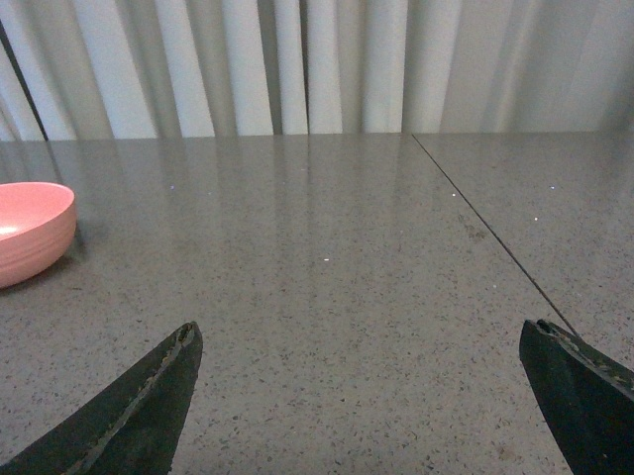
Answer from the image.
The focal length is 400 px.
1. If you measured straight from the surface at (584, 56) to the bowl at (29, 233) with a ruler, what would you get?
85.0 cm.
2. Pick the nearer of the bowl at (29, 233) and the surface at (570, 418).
The surface at (570, 418).
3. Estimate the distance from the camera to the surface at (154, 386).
7.4 cm.
